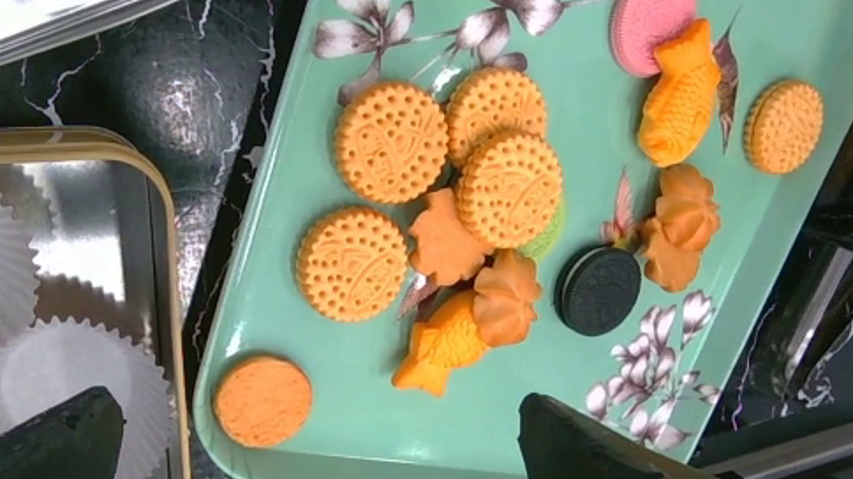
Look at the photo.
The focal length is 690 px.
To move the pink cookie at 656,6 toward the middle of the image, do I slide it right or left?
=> left
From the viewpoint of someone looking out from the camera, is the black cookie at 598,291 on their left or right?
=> right
